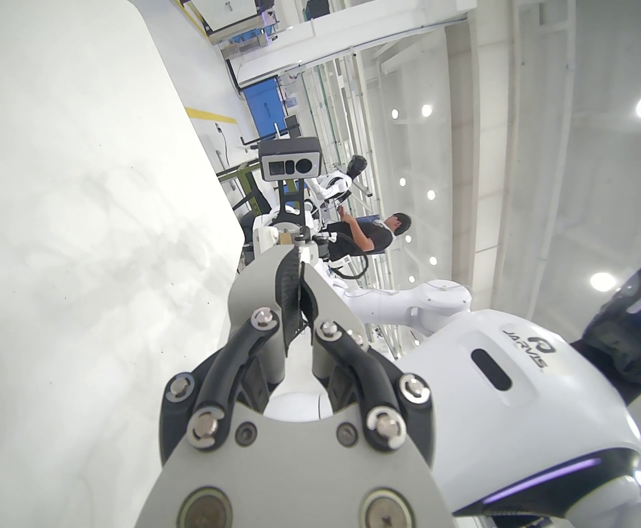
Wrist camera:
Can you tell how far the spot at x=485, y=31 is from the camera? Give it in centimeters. ~246.0 cm
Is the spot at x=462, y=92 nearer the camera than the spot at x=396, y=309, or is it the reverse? The spot at x=396, y=309
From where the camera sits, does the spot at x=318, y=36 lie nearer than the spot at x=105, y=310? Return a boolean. False
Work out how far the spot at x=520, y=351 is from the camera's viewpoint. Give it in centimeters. ~31.4 cm
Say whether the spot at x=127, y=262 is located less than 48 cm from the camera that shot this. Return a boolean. True
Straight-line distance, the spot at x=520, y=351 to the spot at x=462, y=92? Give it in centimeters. ~440.8 cm
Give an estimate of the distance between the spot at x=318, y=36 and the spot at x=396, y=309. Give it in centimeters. ~503.5 cm
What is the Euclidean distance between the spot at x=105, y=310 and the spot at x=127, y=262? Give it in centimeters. ~6.9 cm
